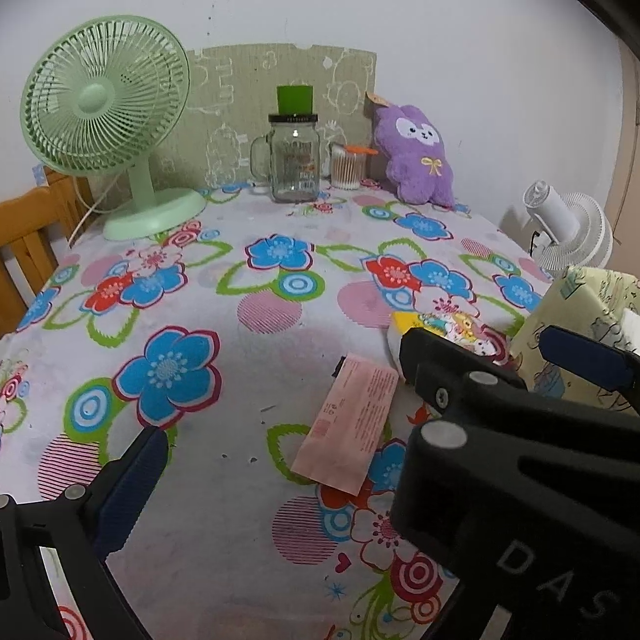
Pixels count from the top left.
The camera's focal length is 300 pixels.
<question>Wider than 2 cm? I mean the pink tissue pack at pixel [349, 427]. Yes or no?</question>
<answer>yes</answer>
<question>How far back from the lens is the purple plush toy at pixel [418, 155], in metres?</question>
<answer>It's about 0.397 m away.</answer>
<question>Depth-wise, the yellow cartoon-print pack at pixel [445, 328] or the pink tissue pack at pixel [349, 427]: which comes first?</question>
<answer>It's the pink tissue pack.</answer>
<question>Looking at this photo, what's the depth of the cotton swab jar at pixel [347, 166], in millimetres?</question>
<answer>Approximately 446 mm.</answer>
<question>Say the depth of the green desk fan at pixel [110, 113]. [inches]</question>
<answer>It's roughly 8.4 in from the lens.</answer>
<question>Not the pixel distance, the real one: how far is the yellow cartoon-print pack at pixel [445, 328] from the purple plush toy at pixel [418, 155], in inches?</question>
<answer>roughly 15.0 in</answer>
